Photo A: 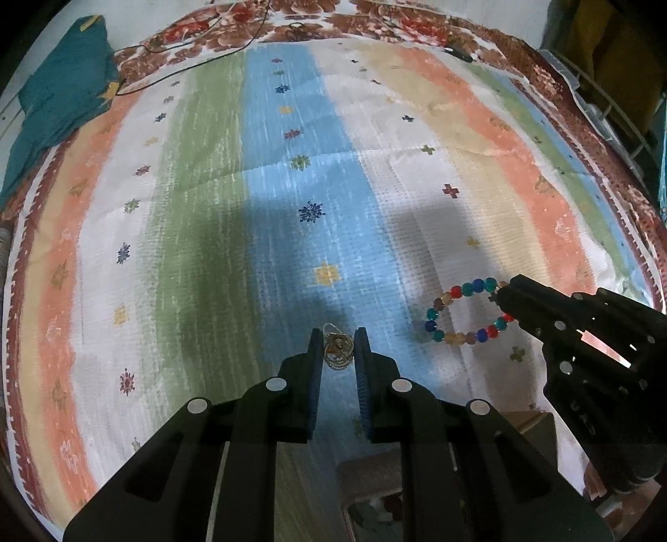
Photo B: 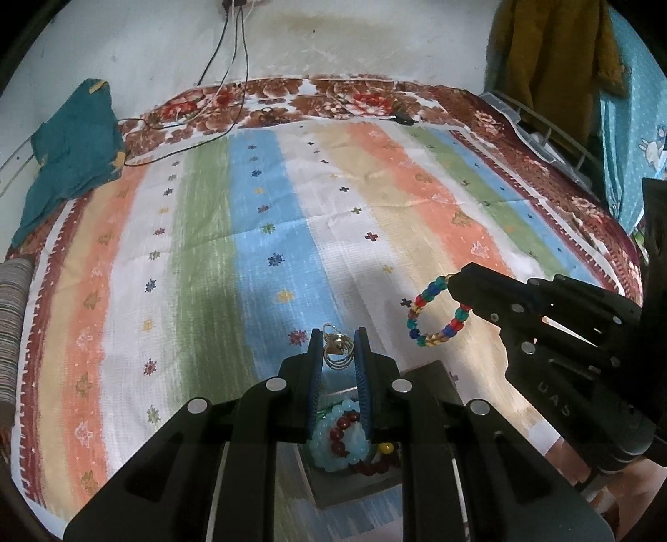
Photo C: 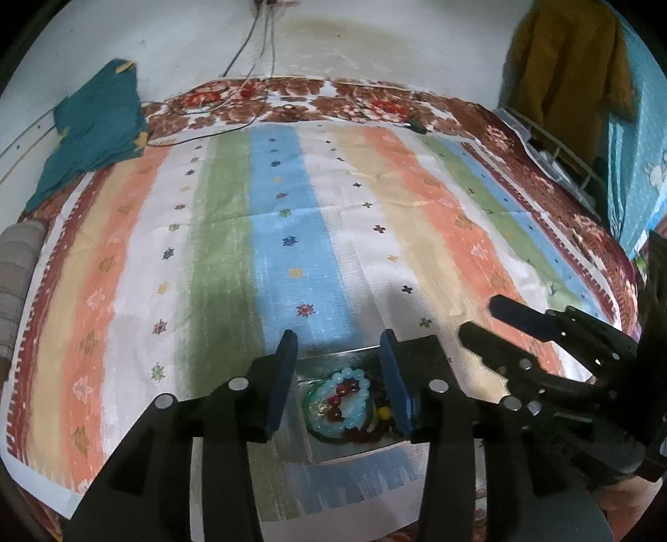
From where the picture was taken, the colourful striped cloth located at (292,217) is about 404 millimetres away.
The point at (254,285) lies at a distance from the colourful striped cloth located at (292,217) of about 142 millimetres.
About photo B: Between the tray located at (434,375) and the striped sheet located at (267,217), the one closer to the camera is the tray.
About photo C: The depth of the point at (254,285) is 317 millimetres.
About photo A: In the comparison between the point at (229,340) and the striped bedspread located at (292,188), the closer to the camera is the point at (229,340).
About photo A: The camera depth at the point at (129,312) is 164 millimetres.
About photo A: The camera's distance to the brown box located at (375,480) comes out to 141 millimetres.
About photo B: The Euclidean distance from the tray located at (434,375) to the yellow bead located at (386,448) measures 84 millimetres.
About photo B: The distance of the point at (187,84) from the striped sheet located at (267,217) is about 779 millimetres.
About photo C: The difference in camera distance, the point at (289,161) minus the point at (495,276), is 116 millimetres.
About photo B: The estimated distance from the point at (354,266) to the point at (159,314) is 271 millimetres.
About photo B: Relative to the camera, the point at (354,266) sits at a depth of 347 millimetres.
